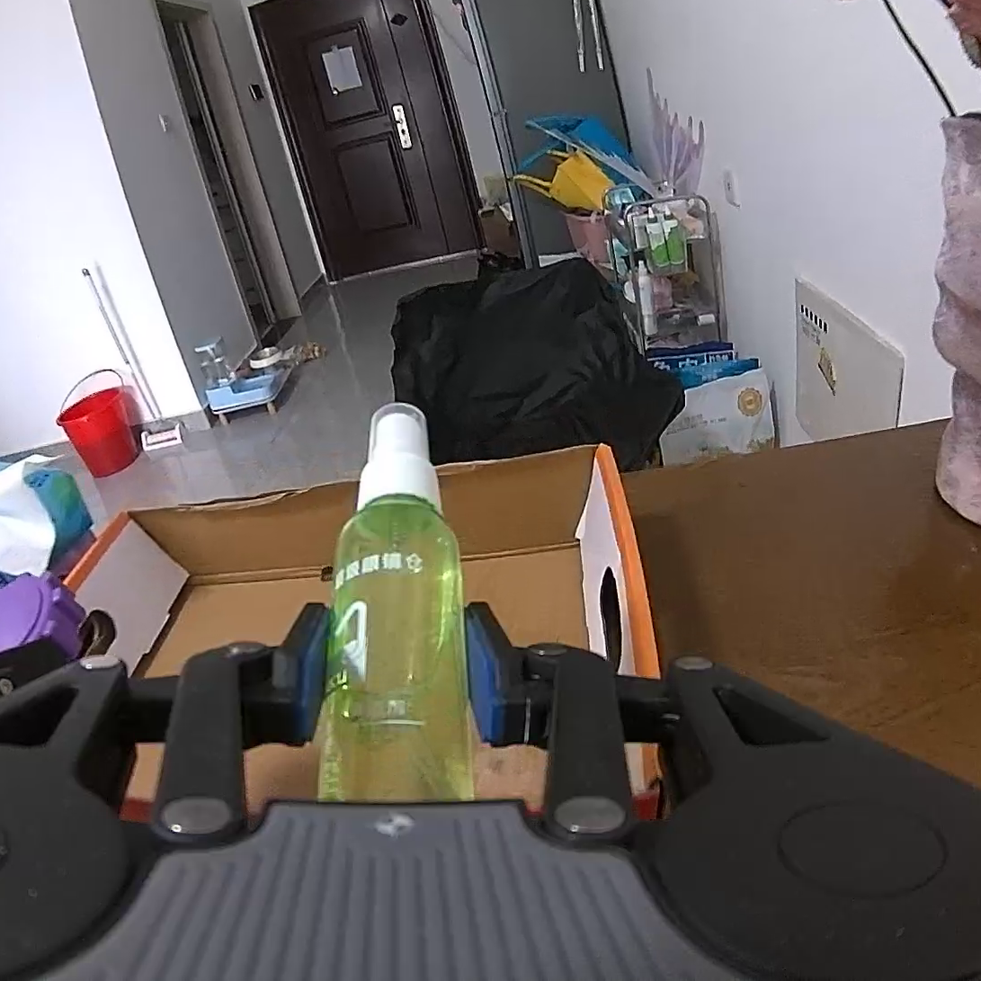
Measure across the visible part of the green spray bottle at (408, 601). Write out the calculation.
Physical size ~ 2.8 cm
Endpoints: (331, 603), (466, 600)
Apparent size = sqrt((466 - 331)**2 + (603 - 600)**2) = 135 px
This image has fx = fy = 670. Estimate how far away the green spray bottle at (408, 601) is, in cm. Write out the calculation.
Depth = focal length * physical size / apparent size = 670 * 2.8 / 135 = 13.9 cm
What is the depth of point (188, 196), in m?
2.923
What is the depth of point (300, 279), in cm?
426.5
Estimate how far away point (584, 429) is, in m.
1.310
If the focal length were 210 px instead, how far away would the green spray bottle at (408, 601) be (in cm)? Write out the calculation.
Depth = focal length * physical size / apparent size = 210 * 2.8 / 135 = 4.4 cm
